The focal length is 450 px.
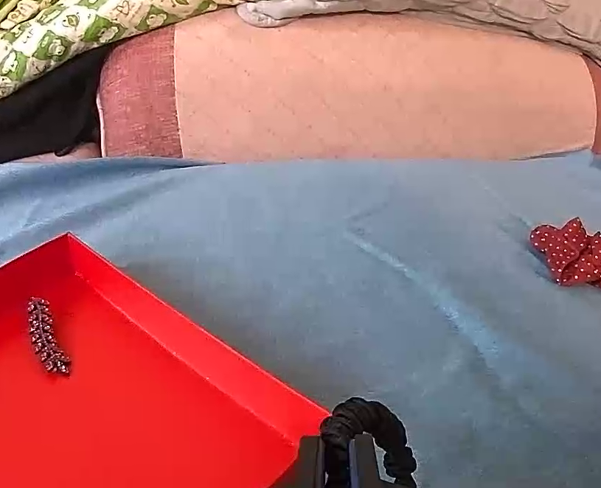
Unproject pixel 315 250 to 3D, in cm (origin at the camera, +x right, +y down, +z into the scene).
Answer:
(1.1, 0.5, 34.7)

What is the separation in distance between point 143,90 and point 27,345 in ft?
1.156

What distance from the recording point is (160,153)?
0.520m

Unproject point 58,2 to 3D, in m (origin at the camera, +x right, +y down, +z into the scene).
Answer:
(-0.311, -0.327, 0.467)

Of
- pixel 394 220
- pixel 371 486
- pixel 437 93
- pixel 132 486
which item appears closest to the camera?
pixel 371 486

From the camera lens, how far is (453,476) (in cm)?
18.3

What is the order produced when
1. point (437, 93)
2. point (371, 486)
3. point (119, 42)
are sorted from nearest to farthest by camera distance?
point (371, 486)
point (119, 42)
point (437, 93)

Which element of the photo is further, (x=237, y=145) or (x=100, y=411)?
(x=237, y=145)

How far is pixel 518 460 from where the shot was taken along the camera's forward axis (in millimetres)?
189

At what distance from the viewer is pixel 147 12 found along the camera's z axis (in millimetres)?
467

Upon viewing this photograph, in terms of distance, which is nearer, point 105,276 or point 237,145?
point 105,276

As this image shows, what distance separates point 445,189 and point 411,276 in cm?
17.7

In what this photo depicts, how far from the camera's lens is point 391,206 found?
1.368 ft

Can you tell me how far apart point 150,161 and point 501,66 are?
483mm

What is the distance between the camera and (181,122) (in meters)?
0.511

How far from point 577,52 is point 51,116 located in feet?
2.611

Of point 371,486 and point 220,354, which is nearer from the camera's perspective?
point 371,486

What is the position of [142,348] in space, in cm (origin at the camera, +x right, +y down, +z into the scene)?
(-9.2, 5.7, 24.6)

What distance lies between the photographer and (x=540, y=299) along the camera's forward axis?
0.307 metres

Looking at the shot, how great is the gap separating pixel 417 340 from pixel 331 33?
0.414m

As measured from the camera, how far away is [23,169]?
16.62 inches

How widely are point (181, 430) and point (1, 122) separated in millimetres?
506

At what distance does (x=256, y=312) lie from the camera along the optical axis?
28.2cm
